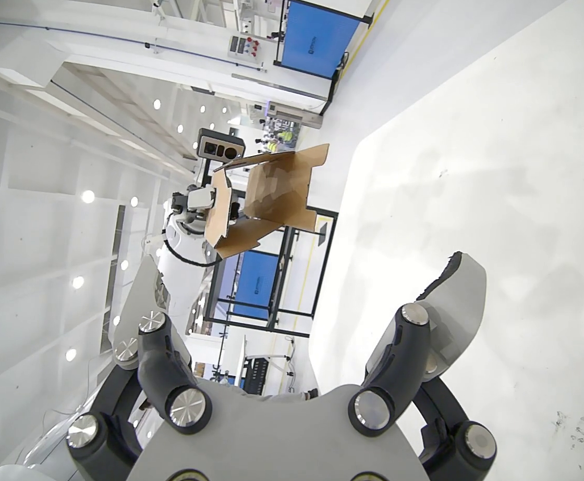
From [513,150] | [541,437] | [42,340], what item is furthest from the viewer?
[42,340]

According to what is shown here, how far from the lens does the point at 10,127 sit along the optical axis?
259.2cm

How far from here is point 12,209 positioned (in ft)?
9.06

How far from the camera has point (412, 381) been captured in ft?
0.21

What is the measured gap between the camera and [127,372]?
79 millimetres

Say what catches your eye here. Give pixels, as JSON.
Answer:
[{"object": "carton", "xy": [270, 204]}]

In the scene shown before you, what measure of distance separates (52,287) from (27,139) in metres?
2.02

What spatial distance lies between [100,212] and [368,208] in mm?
5000

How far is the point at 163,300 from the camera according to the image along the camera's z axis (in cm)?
10.5

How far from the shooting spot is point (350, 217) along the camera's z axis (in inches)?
23.77

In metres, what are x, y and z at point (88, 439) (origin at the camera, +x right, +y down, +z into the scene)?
(-0.054, 0.053, 0.061)

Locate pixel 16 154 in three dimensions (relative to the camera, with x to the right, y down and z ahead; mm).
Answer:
(-3251, -1012, 2721)

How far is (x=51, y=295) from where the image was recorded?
342.3 cm

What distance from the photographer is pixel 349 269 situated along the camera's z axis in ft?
1.81

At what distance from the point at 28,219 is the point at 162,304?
4377 millimetres

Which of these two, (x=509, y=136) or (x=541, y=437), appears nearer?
(x=541, y=437)

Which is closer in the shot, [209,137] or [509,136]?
[509,136]

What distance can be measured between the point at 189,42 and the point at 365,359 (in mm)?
4279
